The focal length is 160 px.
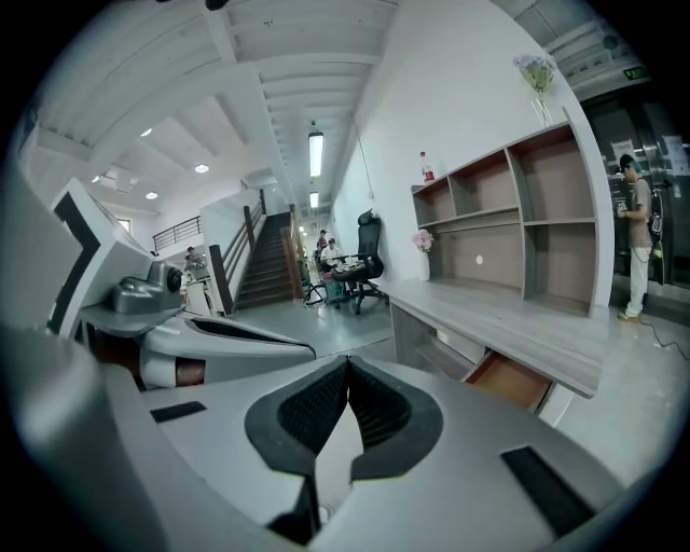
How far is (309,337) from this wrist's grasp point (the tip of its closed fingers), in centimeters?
146.4

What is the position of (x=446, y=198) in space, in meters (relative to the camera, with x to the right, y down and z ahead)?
(0.570, -0.444, 0.799)

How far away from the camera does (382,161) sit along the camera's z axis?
1.403m

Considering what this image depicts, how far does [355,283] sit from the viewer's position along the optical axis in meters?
2.019

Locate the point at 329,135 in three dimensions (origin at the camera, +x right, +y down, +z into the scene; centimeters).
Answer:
(-29.9, -224.9, 210.3)

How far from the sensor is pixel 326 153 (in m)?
2.588

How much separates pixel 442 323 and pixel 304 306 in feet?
6.954

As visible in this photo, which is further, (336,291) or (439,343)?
(336,291)

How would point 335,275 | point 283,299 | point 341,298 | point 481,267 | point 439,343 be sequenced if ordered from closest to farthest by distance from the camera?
point 481,267 → point 439,343 → point 335,275 → point 341,298 → point 283,299

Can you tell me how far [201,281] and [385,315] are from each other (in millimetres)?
3246

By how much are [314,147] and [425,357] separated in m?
2.710

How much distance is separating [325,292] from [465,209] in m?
2.232

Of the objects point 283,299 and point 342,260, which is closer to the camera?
point 342,260

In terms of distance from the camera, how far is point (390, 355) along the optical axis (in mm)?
1171

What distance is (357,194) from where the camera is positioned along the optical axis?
7.704ft

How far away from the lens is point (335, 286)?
2.289 metres

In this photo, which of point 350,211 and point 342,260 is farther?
point 350,211

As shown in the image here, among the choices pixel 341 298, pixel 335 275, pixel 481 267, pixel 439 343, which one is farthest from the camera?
pixel 341 298

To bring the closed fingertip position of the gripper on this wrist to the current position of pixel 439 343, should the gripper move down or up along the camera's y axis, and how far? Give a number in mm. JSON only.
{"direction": "down", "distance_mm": 388}

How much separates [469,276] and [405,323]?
18.92 inches

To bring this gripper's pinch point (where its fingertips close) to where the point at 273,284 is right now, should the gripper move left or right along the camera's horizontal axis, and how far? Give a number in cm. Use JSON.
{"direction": "left", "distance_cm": 146.0}

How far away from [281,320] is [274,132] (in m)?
2.640

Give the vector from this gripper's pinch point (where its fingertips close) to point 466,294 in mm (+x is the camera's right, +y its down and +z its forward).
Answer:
(511, 28, 494)

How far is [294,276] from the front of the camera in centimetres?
270.2

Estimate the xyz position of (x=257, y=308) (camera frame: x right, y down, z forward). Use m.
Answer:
(-1.643, 0.599, 2.677)

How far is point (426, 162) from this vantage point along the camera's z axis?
0.801 metres

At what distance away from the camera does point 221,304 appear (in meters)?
2.503
